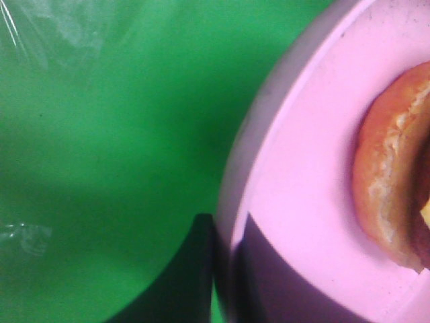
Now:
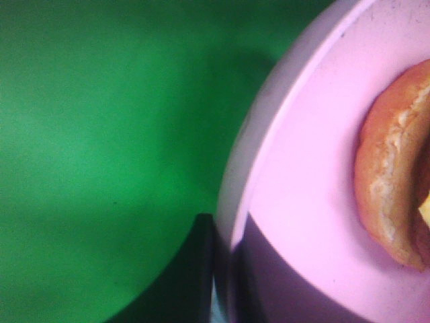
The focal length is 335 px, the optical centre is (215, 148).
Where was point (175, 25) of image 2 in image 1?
out of view
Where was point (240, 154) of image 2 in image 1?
moved
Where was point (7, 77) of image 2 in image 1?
out of view
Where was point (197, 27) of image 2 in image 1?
out of view
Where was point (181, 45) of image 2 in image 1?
out of view
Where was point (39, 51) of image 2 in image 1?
out of view
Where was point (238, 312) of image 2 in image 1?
on the gripper
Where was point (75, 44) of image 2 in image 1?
out of view
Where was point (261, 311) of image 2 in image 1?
on the gripper
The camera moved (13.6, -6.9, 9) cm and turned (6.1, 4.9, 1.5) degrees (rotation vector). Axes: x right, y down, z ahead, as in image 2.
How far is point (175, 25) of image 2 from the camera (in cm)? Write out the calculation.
Match in image 1: out of view, so can't triangulate
Depth ≈ 20.8 cm
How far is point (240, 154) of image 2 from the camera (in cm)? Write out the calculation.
Match in image 1: it moved, so can't triangulate
Depth ≈ 9.6 cm
